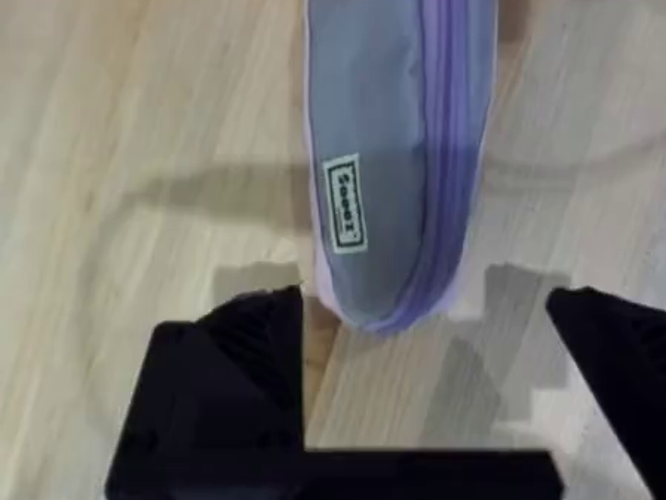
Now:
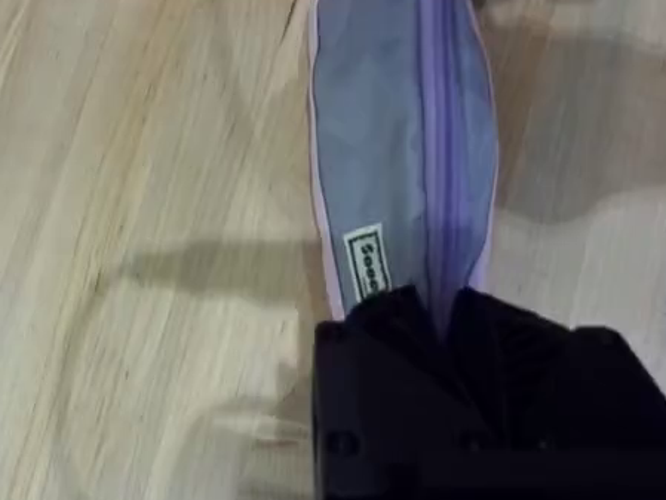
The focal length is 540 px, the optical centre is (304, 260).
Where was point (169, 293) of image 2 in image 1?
[158, 216]
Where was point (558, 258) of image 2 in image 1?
[547, 194]
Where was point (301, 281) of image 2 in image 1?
[290, 207]
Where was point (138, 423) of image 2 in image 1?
[128, 338]
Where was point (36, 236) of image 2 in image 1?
[29, 153]
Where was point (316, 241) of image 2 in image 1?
[304, 166]
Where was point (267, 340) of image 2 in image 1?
[254, 264]
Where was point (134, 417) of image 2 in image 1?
[124, 332]
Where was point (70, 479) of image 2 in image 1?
[64, 388]
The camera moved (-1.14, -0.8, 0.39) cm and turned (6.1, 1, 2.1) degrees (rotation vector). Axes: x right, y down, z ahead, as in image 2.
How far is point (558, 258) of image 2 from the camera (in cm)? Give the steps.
Match in image 1: (547, 194)
Lens distortion: small
Without the rotation = (547, 194) rotated by (-6.1, -1, -2.1) degrees = (532, 244)
Parallax in x = 532 − 558 = -26 px
Pixels from centre = 532 − 304 = 228 px
Depth = (focal length × move right − pixels from centre × move ahead) / parallax = (540 × (-1.14) − 228 × 0.39) / (-26) = (-615.6 − 88.92) / (-26) = -704.52 / (-26) = 27.1 cm
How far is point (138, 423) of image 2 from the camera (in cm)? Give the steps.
Match in image 1: (128, 338)
Lens distortion: small
Without the rotation = (128, 338) rotated by (-6.1, -1, -2.1) degrees = (118, 405)
Parallax in x = 118 − 138 = -20 px
Pixels from centre = 118 − 304 = -186 px
Depth = (focal length × move right − pixels from centre × move ahead) / parallax = (540 × (-1.14) − (-186) × 0.39) / (-20) = (-615.6 − (-72.54)) / (-20) = -543.06 / (-20) = 27.2 cm
